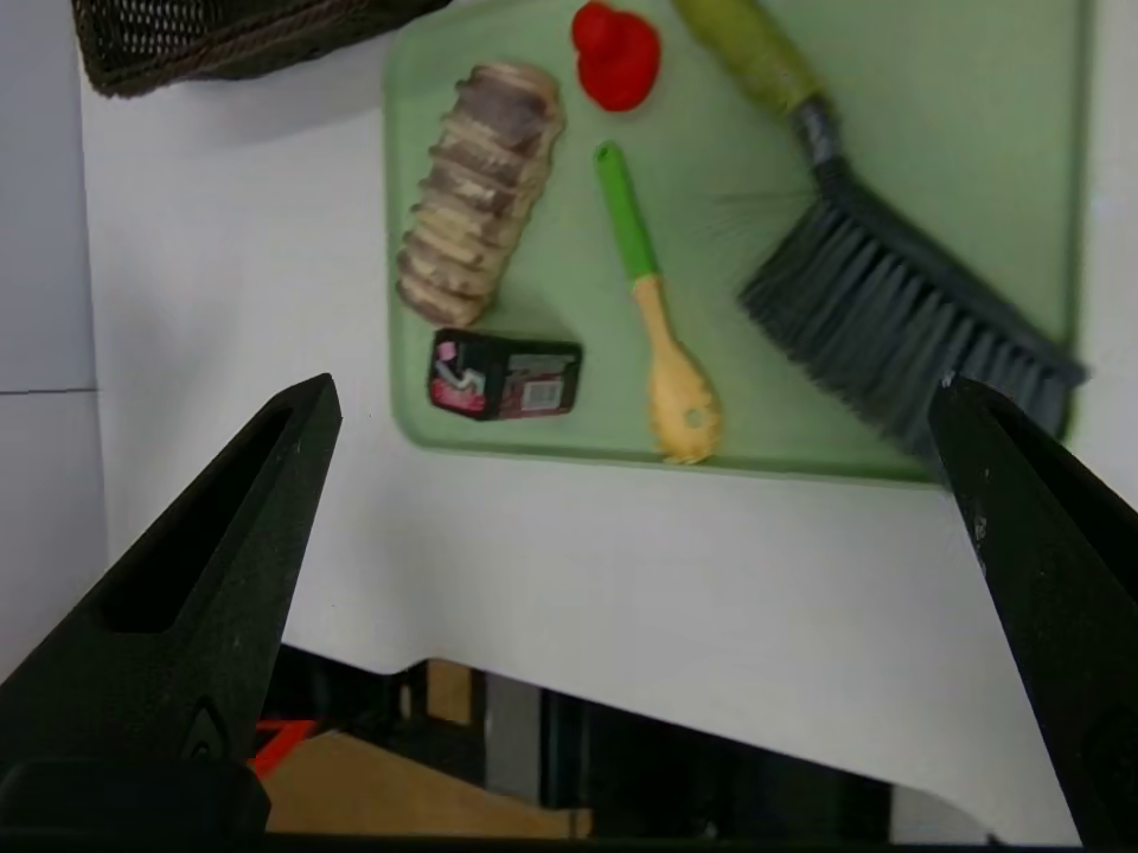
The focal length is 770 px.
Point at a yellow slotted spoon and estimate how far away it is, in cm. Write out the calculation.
Pixel: (683, 406)
Opposite edges: (606, 143), (697, 461)
Size in pixels = √((697 - 606)² + (461 - 143)²) = 331 px
Actual size ≈ 17.7 cm
Distance from the camera = focal length · actual size / size in pixels = 770 · 17.7 / 331 = 41.2 cm
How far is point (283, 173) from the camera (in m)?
0.579
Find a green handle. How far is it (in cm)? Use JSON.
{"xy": [635, 250], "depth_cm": 40.2}
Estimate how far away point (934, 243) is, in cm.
30.0
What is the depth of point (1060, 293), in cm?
31.0
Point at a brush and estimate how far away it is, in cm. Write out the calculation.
Pixel: (868, 303)
Opposite edges: (752, 319), (883, 202)
Size in pixels = √((883 - 752)² + (319 - 202)²) = 176 px
Actual size ≈ 7.0 cm
Distance from the camera = focal length · actual size / size in pixels = 770 · 7.0 / 176 = 30.6 cm
